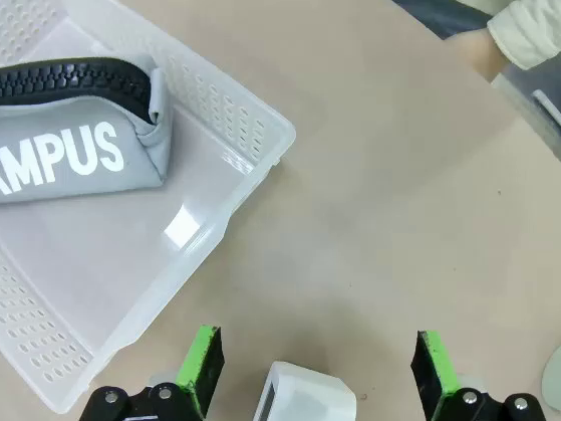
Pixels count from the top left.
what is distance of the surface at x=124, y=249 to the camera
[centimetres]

Estimated at 24.3 centimetres.

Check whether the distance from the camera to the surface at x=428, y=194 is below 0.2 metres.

No.

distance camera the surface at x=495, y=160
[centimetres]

Somewhere near 25.0 centimetres.

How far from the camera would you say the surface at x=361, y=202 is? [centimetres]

I'd estimate 24.7 centimetres.

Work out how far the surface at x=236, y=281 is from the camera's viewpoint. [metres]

Close to 0.240 metres.

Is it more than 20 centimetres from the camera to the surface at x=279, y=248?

Yes.

